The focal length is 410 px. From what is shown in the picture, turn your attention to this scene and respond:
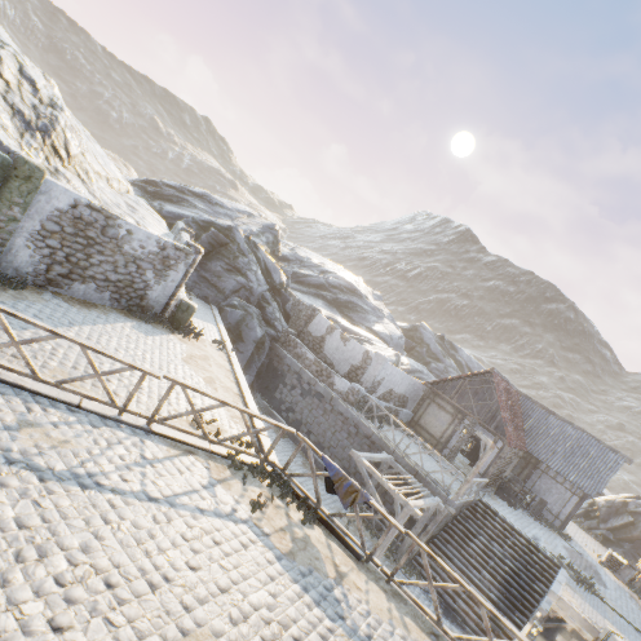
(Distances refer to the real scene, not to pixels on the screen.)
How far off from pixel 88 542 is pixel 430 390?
2204cm

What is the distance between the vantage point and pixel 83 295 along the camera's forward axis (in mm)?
13932

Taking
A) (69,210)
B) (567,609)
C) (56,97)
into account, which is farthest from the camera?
(56,97)

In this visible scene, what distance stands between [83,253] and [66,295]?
1439mm

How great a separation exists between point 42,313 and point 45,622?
8.77 metres

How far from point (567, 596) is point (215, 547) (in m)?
14.9

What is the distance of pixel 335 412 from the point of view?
2186 centimetres

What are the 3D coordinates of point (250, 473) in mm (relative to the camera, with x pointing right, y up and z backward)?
(-1634, -3650, -9793)

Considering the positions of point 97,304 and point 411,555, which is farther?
point 411,555

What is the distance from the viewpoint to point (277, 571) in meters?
7.21

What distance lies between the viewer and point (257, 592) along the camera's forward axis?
6532 mm

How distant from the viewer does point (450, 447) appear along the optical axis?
23.6m

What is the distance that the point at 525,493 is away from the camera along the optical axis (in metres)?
23.2

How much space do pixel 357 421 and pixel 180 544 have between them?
14.9 metres

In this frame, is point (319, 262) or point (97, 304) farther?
point (319, 262)

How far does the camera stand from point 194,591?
5924 millimetres

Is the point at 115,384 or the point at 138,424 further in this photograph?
the point at 115,384

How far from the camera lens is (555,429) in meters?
26.0

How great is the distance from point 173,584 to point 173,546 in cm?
72

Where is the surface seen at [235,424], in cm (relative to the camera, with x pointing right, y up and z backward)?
(-236, -298, -1182)

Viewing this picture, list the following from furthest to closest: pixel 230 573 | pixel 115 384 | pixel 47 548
pixel 115 384 > pixel 230 573 > pixel 47 548

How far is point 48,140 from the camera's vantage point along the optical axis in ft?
58.0

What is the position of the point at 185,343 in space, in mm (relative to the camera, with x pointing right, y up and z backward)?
(-4998, -892, -15894)
